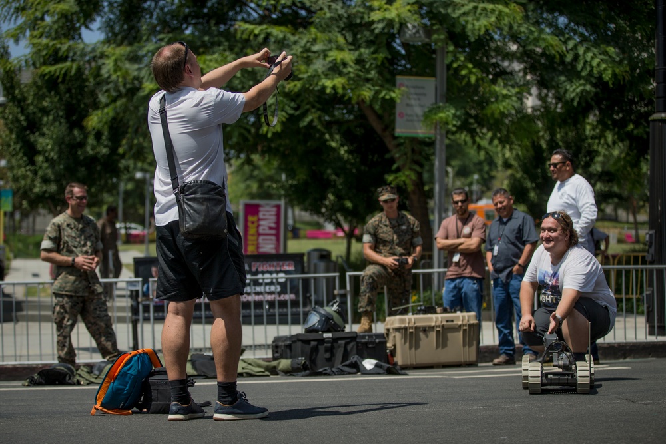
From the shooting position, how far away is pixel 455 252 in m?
17.6

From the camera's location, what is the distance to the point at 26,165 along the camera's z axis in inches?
1502

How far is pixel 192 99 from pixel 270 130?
1772 centimetres

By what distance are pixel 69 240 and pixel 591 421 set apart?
346 inches

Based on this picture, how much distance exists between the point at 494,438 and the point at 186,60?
2814mm

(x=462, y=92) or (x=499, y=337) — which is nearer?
(x=499, y=337)

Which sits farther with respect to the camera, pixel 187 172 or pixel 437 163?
pixel 437 163

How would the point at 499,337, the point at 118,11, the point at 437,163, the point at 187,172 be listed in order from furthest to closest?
1. the point at 118,11
2. the point at 437,163
3. the point at 499,337
4. the point at 187,172

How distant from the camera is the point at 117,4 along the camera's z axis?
30641 millimetres

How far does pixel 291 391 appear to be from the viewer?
1231 centimetres

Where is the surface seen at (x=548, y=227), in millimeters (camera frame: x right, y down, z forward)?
(1604, 40, 11828)

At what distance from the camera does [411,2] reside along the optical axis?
80.4 feet

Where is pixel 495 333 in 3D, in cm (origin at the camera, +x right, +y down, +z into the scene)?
(221, 151, 2161)

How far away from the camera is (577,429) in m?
8.00

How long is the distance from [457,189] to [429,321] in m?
2.39

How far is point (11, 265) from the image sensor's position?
210 feet

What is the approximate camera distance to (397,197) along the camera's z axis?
18.5 meters

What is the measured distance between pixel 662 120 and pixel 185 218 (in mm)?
12203

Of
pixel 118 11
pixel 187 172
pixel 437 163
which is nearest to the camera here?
pixel 187 172

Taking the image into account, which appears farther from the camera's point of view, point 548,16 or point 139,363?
point 548,16

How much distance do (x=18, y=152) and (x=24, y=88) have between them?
9.87ft

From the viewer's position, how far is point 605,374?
43.5ft

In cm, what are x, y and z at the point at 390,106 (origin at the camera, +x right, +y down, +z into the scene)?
(99, -199, 2733)
